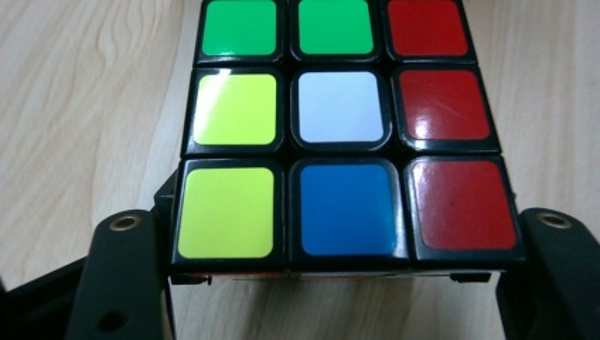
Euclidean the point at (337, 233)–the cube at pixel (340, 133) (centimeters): 2.2
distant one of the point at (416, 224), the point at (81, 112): point at (81, 112)
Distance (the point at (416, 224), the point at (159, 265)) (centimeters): 5.2
